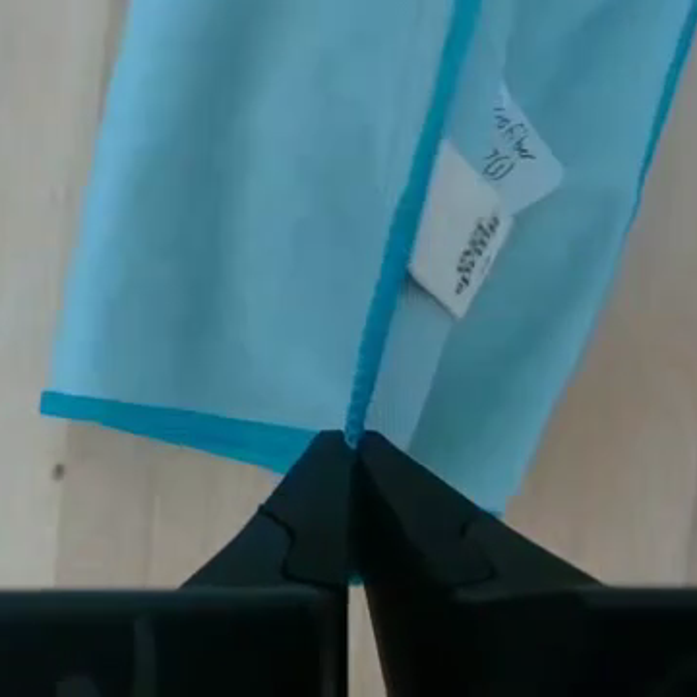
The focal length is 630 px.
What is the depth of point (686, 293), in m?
0.183
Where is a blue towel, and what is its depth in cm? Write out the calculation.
Pixel: (256, 335)
Endpoints: (96, 153), (615, 262)
Span in pixels = √((615 - 96)² + (262 - 153)²) = 530 px
Real span ≈ 15.2 cm
Distance from the camera = focal length × real span / span in pixels = 630 × 15.2 / 530 = 18.1 cm
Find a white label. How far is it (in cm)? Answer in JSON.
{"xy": [523, 167], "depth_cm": 17.5}
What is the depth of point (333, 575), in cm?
6.0
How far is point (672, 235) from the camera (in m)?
0.183
